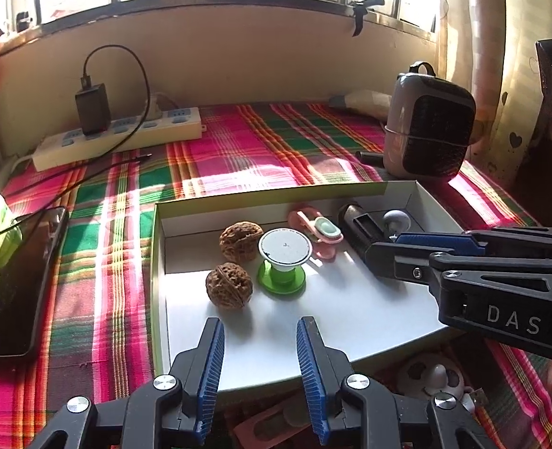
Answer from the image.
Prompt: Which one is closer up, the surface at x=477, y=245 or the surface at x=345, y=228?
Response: The surface at x=477, y=245.

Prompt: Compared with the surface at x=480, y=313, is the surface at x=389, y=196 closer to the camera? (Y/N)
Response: N.

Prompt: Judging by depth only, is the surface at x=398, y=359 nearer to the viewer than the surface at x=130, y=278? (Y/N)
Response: Y.

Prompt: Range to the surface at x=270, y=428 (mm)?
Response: Around 112 millimetres.

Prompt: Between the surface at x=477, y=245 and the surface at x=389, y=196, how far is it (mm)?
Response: Around 143 millimetres.

